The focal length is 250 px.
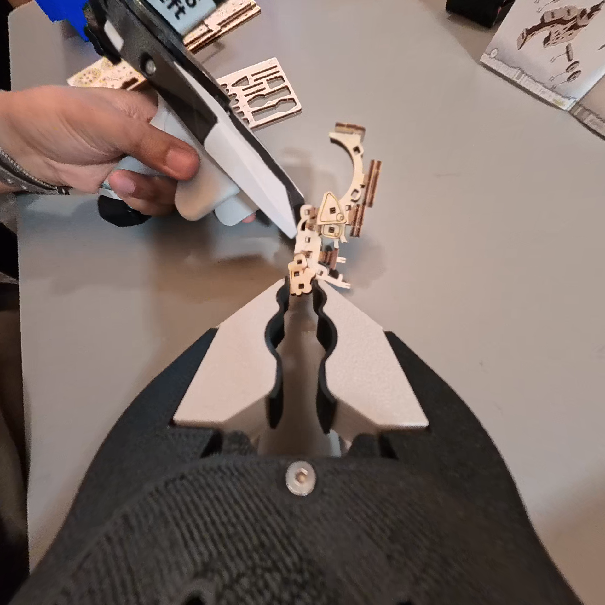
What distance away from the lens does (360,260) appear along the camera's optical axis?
0.17 meters

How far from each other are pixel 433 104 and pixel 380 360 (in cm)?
23.9

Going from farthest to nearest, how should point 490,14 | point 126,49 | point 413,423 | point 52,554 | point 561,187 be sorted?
1. point 490,14
2. point 561,187
3. point 126,49
4. point 413,423
5. point 52,554

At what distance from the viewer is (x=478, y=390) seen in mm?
135

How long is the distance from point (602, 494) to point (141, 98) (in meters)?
0.32

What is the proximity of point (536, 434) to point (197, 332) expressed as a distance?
0.20 meters

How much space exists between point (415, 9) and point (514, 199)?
24.8cm

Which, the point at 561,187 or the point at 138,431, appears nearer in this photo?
the point at 138,431

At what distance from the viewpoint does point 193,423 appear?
0.208ft

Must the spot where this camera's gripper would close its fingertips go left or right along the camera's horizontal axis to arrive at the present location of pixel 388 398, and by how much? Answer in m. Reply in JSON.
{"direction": "right", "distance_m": 0.024}

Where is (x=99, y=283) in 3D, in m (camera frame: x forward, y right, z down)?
(0.198, -0.158, -0.015)

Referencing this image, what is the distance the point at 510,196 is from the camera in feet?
0.56

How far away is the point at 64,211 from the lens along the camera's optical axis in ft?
0.77

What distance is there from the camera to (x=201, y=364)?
3.13 inches

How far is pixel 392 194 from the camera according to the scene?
18.6 centimetres

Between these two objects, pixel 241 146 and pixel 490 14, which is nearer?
pixel 241 146

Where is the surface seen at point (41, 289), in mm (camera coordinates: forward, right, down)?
(205, -211, -11)

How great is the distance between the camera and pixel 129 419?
6.4 cm

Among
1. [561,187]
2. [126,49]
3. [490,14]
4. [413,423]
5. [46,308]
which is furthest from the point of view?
[490,14]

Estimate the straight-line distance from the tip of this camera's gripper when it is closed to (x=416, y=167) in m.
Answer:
0.13

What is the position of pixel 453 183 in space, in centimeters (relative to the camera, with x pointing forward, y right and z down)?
(18.2, 10.8, -8.5)

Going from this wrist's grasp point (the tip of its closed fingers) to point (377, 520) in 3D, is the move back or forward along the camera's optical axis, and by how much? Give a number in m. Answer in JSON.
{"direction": "back", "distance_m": 0.108}

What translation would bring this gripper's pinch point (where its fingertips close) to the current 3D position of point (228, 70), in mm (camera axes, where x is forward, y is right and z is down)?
(119, -79, -234)

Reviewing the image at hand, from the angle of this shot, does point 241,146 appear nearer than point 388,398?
No

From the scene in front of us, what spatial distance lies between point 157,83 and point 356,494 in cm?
17.5

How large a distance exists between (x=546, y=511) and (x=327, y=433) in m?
0.10

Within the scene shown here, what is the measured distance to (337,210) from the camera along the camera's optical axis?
0.14m
